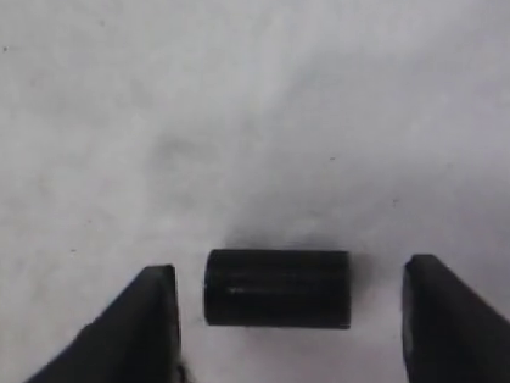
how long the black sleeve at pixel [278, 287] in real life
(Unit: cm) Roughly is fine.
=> 3 cm
